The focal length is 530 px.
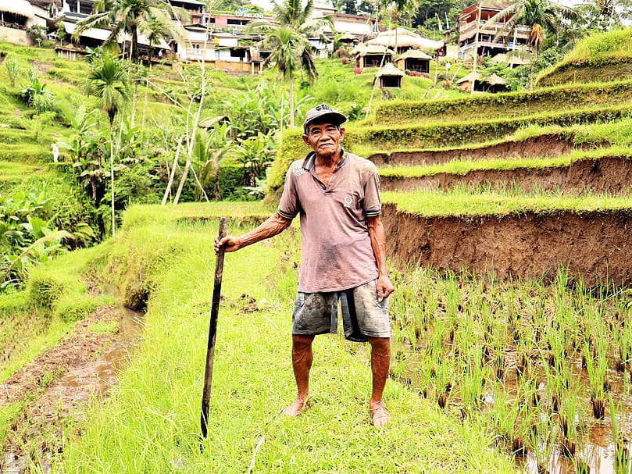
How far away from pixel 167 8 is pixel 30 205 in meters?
9.56

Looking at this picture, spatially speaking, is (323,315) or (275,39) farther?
(275,39)

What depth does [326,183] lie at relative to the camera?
108 inches

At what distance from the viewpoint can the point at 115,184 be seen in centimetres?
1398

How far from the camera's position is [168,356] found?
13.6ft

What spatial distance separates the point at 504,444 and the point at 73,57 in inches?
1253

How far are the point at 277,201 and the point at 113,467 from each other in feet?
26.9

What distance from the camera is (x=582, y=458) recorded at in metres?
2.47

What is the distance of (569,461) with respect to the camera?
2492 mm

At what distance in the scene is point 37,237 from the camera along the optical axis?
11282 millimetres

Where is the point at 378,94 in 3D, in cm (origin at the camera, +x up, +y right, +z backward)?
(684, 299, -2555)

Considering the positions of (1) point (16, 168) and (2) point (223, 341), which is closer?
(2) point (223, 341)

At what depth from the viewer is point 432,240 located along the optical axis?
5602mm

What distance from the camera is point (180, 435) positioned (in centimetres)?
282

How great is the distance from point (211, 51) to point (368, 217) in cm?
3519

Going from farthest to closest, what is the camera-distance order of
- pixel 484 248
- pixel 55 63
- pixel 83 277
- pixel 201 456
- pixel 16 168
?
1. pixel 55 63
2. pixel 16 168
3. pixel 83 277
4. pixel 484 248
5. pixel 201 456

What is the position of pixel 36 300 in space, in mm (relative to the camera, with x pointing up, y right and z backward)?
(-1041, -4601, -8751)

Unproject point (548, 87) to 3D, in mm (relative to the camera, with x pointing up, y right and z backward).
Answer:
(2896, 4502, -10389)

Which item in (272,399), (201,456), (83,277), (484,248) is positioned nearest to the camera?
(201,456)

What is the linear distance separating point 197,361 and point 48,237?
7868 millimetres

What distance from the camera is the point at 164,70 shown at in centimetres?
2968

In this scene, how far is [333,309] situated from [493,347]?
5.23 feet

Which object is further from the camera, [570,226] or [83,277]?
[83,277]
